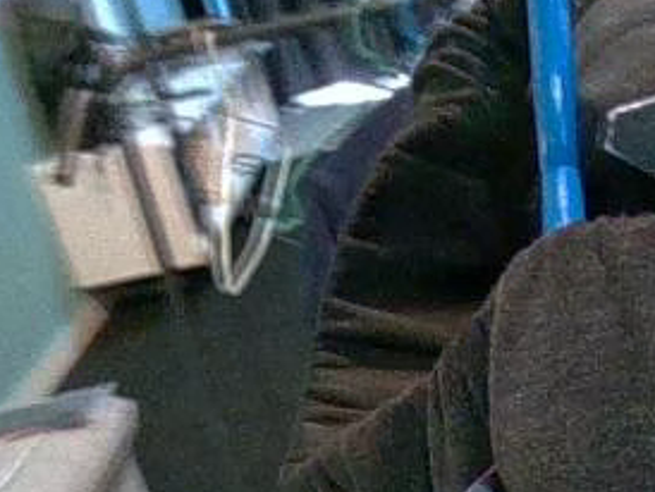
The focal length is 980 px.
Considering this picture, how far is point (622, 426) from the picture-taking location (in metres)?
0.081

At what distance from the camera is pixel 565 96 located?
128 mm

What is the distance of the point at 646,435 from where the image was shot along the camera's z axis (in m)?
0.080

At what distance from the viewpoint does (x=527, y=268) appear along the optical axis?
99mm

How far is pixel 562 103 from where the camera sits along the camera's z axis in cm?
12.7

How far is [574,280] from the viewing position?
0.311ft

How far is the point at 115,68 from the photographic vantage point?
39.06 inches

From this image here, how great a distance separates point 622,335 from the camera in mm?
88

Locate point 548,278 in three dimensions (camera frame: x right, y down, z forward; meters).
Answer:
(0.022, 0.003, 0.096)

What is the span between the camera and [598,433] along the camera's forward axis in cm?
8.1
